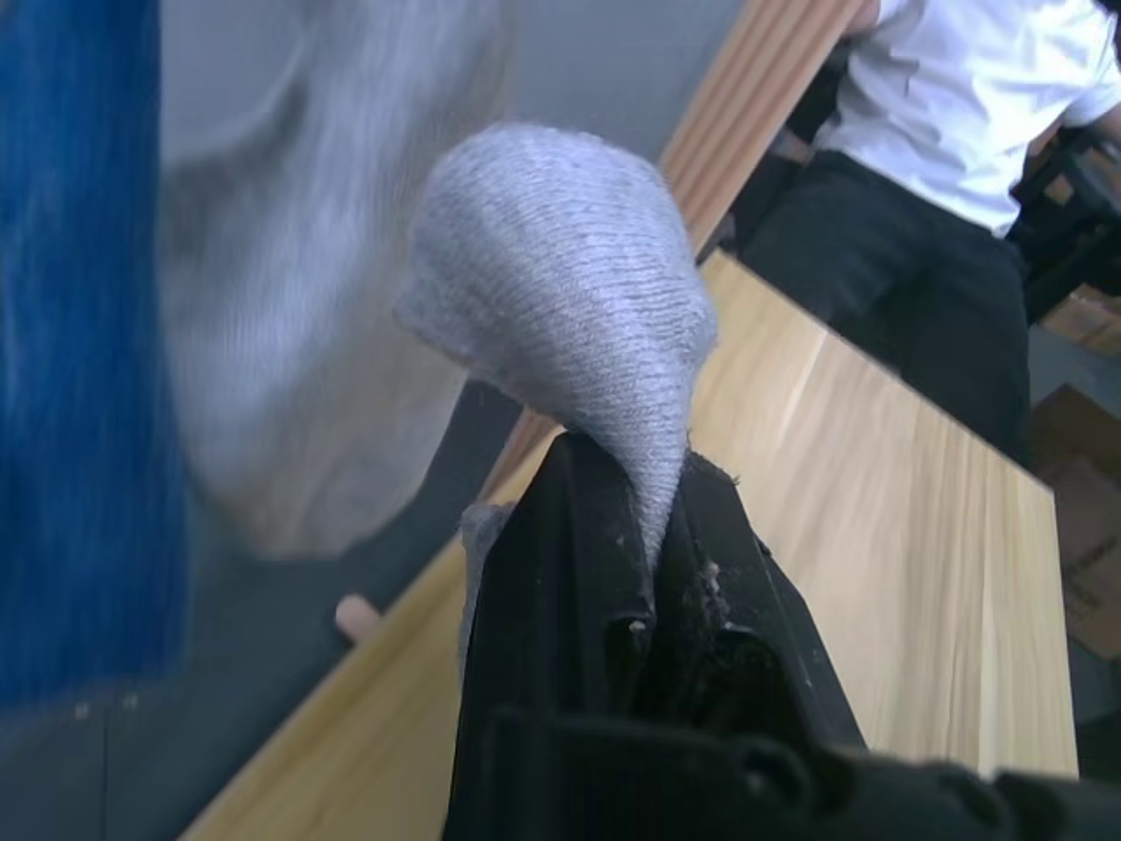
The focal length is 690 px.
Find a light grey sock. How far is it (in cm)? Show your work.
Location: (563, 300)
Edges: (442, 159), (688, 404)
Size in pixels = √((688 − 442)² + (404 − 159)²) = 347 px
True size ≈ 3.9 cm
Depth = focal length × true size / size in pixels = 690 × 3.9 / 347 = 7.8 cm
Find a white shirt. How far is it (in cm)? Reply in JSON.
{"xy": [946, 106], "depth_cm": 95.7}
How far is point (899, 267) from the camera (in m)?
0.984
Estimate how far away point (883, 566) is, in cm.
29.8
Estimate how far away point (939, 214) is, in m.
1.004
